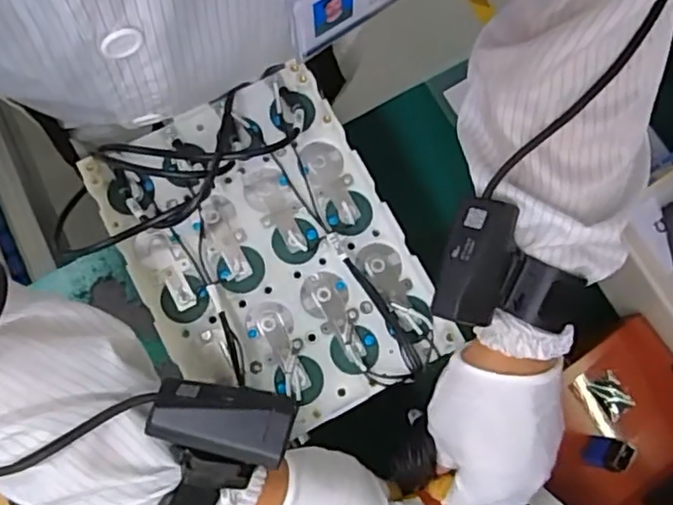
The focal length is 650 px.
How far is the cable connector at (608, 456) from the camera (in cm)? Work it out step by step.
Endpoints: (583, 446), (633, 459)
Real size ≈ 3.7 cm
Size in the image = √((633 − 583)² + (459 − 446)²) = 52 px
Distance = focal length × real size ÷ size in the image = 650 × 3.7 ÷ 52 = 46.2 cm
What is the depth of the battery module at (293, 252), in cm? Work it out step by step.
Endpoints: (241, 89), (405, 381)
Real size ≈ 22.6 cm
Size in the image = √((405 − 241)² + (381 − 89)²) = 335 px
Distance = focal length × real size ÷ size in the image = 650 × 22.6 ÷ 335 = 43.9 cm
